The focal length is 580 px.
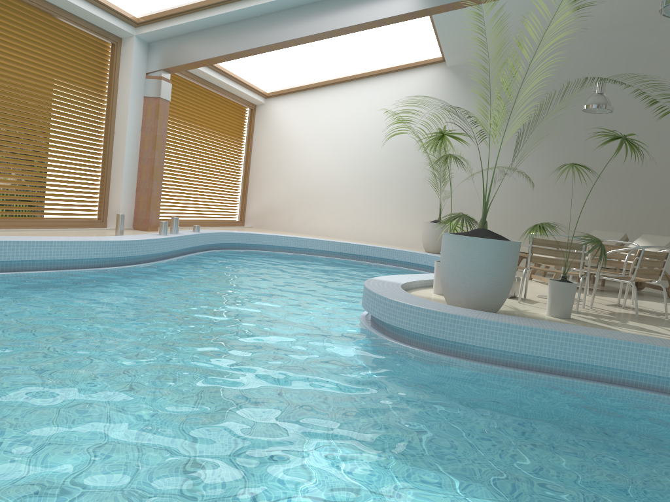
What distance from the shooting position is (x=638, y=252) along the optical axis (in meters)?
5.70

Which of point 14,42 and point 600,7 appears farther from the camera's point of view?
point 600,7

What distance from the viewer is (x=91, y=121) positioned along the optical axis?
29.8 feet

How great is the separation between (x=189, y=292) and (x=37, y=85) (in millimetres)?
4283

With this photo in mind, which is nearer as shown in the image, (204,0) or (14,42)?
(14,42)

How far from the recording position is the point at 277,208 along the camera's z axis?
1425cm

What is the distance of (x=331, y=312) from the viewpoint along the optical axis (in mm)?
5601

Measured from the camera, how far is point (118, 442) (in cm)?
231

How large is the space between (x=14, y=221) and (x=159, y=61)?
3523 millimetres

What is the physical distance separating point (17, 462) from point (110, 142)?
26.0ft

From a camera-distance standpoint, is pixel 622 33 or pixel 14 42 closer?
pixel 14 42

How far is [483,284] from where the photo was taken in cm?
469

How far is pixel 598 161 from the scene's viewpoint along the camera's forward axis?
1229 cm

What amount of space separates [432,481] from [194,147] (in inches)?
429

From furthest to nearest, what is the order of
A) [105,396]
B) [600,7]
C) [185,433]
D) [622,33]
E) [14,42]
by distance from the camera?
[622,33] → [600,7] → [14,42] → [105,396] → [185,433]

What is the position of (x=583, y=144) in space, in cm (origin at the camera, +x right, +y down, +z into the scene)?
(530, -228, 1235)

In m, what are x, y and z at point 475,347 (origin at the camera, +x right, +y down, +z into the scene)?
(1.05, 0.72, 4.33)

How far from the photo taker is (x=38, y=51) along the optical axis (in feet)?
26.1

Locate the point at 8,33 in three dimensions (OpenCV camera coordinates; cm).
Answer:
(-416, -278, 739)

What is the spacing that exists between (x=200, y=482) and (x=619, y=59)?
12.8 meters

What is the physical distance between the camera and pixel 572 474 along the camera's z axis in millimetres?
2489

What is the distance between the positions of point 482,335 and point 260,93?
1076cm

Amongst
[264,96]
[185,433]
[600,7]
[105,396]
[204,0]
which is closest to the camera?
[185,433]
